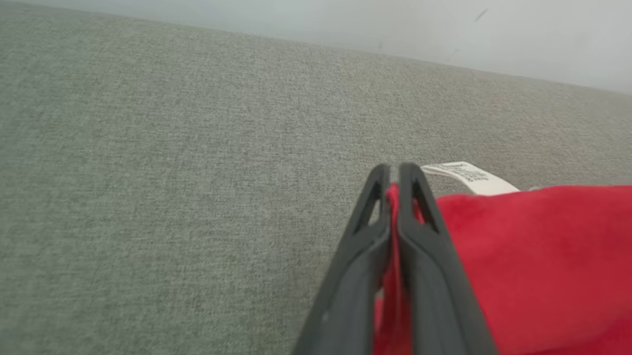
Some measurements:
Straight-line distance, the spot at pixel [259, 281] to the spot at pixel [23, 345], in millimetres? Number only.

70

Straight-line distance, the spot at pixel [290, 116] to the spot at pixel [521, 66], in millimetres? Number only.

420

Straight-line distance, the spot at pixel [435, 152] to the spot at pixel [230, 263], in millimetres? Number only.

128

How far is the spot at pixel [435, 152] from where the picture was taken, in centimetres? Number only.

21.7

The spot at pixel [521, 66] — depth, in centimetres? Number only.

48.4

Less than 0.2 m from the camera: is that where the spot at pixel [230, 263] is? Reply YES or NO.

YES

